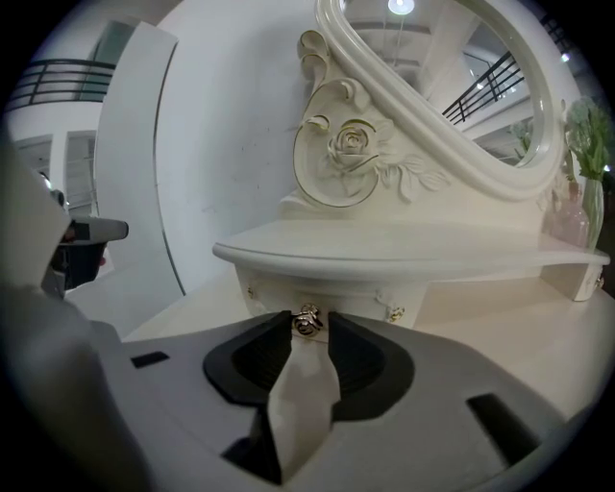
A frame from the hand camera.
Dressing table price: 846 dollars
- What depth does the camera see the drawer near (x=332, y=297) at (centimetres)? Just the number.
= 10.3
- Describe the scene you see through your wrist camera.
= Your gripper is in front of an ornate white dressing table, with its fingers at the knob of a small drawer. The table has a carved rose decoration and a framed mirror, and there is a vase with greenery on the right. Behind it are a white wall and a dark railing on an upper level.
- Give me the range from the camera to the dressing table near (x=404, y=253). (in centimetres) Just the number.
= 7.5
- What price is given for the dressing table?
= 846 dollars
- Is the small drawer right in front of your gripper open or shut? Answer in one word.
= Shut
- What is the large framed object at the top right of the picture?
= A mirror
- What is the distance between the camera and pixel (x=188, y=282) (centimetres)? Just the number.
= 49.5
